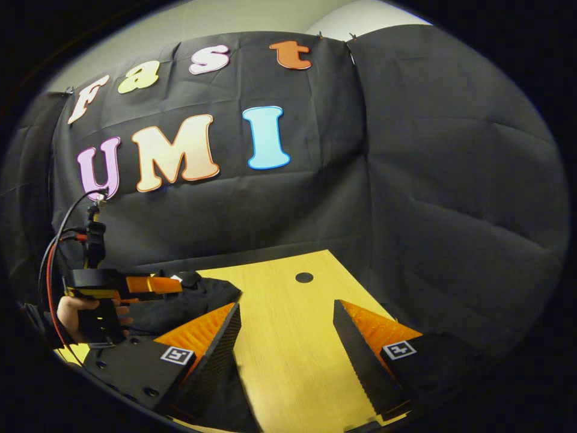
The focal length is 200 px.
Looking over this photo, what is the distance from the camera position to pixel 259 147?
74.5cm

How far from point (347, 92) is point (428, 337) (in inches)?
41.36

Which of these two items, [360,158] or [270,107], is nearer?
[270,107]

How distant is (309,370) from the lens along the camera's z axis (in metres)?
0.248

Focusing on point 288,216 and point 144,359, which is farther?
point 288,216

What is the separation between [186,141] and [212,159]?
0.482ft

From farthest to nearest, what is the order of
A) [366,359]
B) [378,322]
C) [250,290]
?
1. [250,290]
2. [378,322]
3. [366,359]

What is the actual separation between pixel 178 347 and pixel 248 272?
56.7 cm

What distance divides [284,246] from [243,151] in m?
0.496

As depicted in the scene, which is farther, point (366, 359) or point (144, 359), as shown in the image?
point (366, 359)

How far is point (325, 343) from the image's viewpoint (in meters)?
0.314

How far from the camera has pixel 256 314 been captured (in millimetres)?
419

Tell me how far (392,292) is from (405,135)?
0.843 meters

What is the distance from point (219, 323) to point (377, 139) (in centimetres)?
93.0

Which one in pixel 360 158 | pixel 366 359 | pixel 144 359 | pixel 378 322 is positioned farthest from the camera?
pixel 360 158

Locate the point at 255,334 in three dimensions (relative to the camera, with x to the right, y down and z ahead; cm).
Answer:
(-6.9, 28.8, 35.4)

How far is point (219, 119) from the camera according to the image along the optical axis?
0.686 meters

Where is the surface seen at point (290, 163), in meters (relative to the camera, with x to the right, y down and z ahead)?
(0.008, -0.248, 0.786)

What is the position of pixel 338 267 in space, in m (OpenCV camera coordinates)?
(0.161, 0.178, 0.597)

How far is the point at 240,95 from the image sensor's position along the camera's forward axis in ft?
2.237

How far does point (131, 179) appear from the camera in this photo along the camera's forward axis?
2.039 ft

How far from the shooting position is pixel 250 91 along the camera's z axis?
2.244 feet

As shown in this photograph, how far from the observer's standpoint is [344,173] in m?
0.868
